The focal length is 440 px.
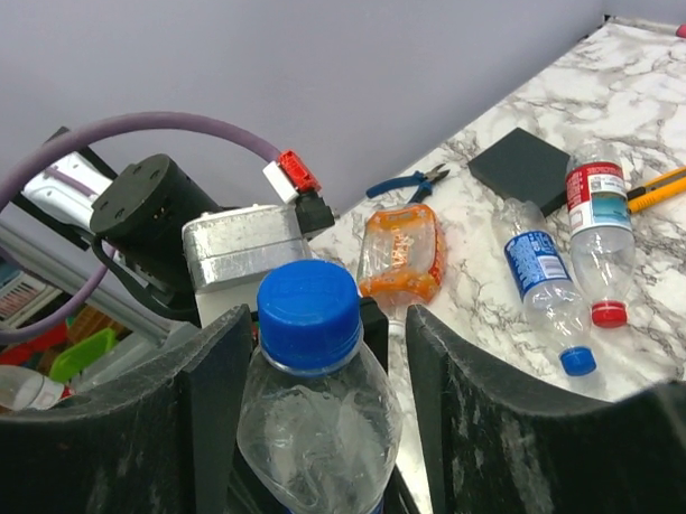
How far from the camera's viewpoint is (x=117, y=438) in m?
0.06

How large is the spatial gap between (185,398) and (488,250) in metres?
0.57

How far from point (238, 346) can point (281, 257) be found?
4.1 centimetres

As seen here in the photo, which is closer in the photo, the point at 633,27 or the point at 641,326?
the point at 641,326

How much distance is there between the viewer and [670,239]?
49.8 cm

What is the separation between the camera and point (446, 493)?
0.297ft

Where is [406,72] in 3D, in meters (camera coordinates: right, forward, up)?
(0.107, 0.742, 0.314)

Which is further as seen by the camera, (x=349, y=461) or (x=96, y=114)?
(x=96, y=114)

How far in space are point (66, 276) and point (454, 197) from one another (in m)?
0.65

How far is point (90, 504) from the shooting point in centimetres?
6.0

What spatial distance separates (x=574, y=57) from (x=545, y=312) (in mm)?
536

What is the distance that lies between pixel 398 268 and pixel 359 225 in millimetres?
186

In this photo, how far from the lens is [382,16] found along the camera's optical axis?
676 millimetres

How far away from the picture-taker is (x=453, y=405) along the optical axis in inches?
3.26

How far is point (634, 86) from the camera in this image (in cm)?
65.9

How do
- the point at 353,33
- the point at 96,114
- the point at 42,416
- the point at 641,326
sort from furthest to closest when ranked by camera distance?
1. the point at 353,33
2. the point at 96,114
3. the point at 641,326
4. the point at 42,416

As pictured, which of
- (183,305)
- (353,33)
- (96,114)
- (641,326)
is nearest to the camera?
(183,305)

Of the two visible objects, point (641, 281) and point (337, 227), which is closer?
point (641, 281)

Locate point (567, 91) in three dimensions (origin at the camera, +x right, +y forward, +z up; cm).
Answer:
(37.3, 72.2, 27.5)

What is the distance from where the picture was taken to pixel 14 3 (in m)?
0.51

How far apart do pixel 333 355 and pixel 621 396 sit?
1.422 feet

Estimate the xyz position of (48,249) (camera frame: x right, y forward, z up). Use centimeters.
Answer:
(-47.0, 69.5, 1.2)

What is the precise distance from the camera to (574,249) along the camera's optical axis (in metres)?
0.50
